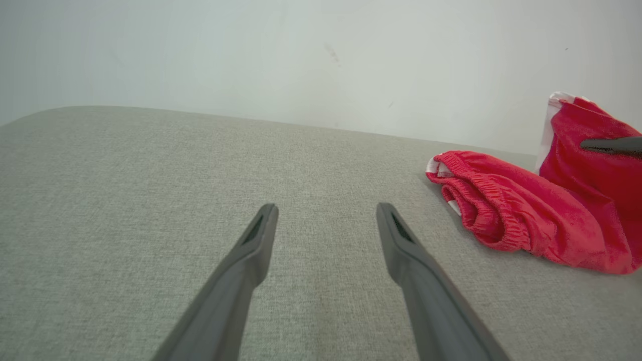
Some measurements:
Which one is deeper in the image, the point at (364, 240) or the point at (178, 246)? Use a full sentence.
=> From the camera's viewpoint, the farther of the point at (178, 246) and the point at (364, 240) is the point at (364, 240).
What distance separates the point at (527, 186) from the camera? Use a full sentence.
=> Looking through the camera, the point at (527, 186) is about 21.7 centimetres away.
Estimate the real-world distance between the point at (178, 246) and the point at (364, 203). Use a full sentence.
=> The direct distance between the point at (178, 246) and the point at (364, 203) works out to 14.7 centimetres.
How far back from the lens is the point at (480, 89)? Use a full sentence.
=> The distance from the camera to the point at (480, 89) is 56.5 centimetres.
